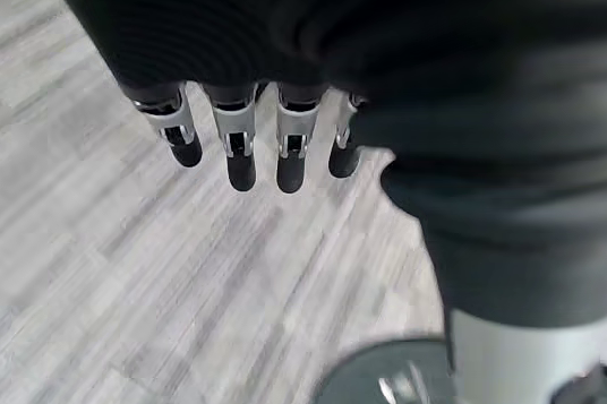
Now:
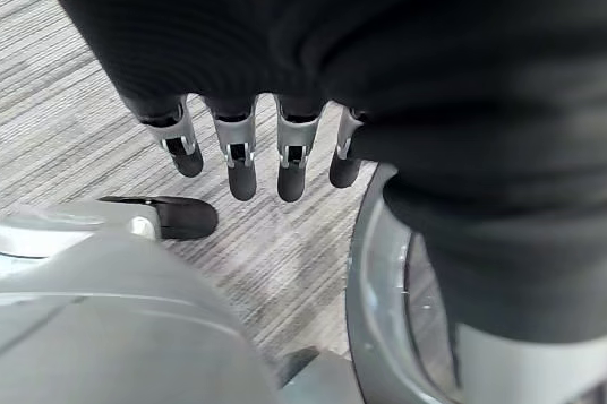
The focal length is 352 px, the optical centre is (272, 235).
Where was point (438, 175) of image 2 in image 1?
on the gripper
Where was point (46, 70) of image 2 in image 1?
out of view
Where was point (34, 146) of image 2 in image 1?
out of view
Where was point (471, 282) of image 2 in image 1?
on the gripper
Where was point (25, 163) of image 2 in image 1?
out of view
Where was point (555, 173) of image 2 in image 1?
on the gripper
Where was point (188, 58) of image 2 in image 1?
on the gripper
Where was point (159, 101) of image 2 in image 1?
on the gripper
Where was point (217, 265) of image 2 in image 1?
out of view
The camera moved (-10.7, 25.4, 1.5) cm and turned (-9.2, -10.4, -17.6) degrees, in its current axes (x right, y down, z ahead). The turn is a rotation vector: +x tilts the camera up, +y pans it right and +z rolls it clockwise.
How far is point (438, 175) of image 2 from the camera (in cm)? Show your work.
Same point in image 1: it moves with the camera, so can't triangulate
Depth by eye ~ 6.4 cm
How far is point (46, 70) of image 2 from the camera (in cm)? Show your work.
Same point in image 1: out of view, so can't triangulate
Depth by eye ~ 52.9 cm
